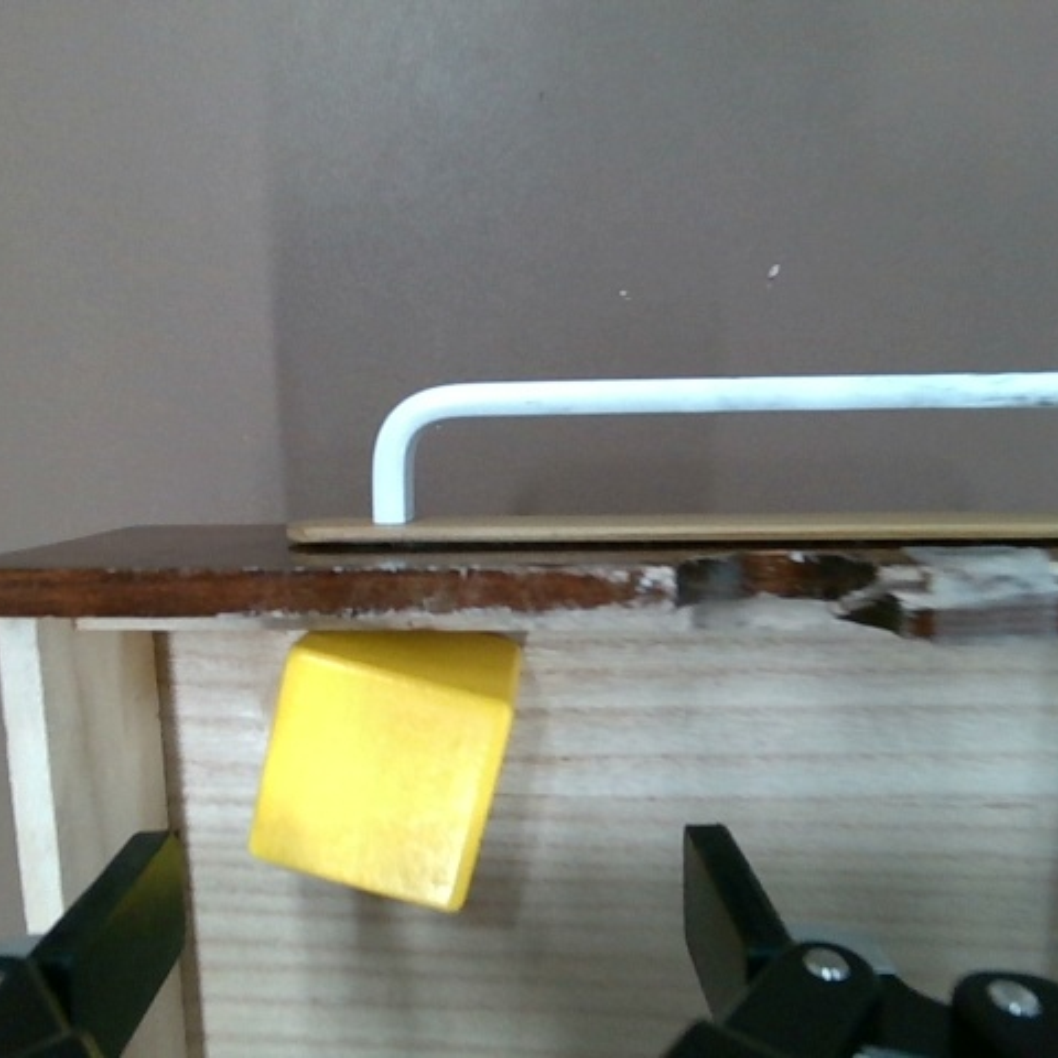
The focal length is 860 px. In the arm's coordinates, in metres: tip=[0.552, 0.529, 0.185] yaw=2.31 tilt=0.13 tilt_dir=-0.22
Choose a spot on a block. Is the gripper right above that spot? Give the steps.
Block: at (386, 761)
Spot straight below the gripper: (445, 805)
Offset right in the image ≈ -0.012 m
Offset up in the image ≈ 0.009 m
Image right, in the arm's axes = (cos(yaw), sin(yaw)) = (cos(2.31), sin(2.31)) = (-0.674, 0.739)
Image up, in the arm's axes = (-sin(yaw), cos(yaw)) = (-0.739, -0.674)
Move = offset right × image right + offset up × image up = -0.012 × (-0.674, 0.739) + 0.009 × (-0.739, -0.674) = (0.001, -0.015) m
Target = tip + move = (0.552, 0.529) + (0.001, -0.015) = (0.553, 0.514) m
Distance to move = √(0.001² + (-0.015)²) = 0.015 m
Lined up (within 0.02 m)? 0.015 < 0.02, so yes
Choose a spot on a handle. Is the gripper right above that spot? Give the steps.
Handle: at (772, 400)
Spot straight below the gripper: (445, 805)
Offset right in the image ≈ 0.068 m
Offset up in the image ≈ 0.082 m
Image right, in the arm's axes = (cos(yaw), sin(yaw)) = (cos(2.31), sin(2.31)) = (-0.674, 0.739)
Image up, in the arm's axes = (-sin(yaw), cos(yaw)) = (-0.739, -0.674)
Move = offset right × image right + offset up × image up = 0.068 × (-0.674, 0.739) + 0.082 × (-0.739, -0.674) = (-0.106, -0.005) m
Target = tip + move = (0.552, 0.529) + (-0.106, -0.005) = (0.446, 0.524) m
Distance to move = √((-0.106)² + (-0.005)²) = 0.106 m
Lined up (within 0.02 m)? 0.106 ≥ 0.02, so no
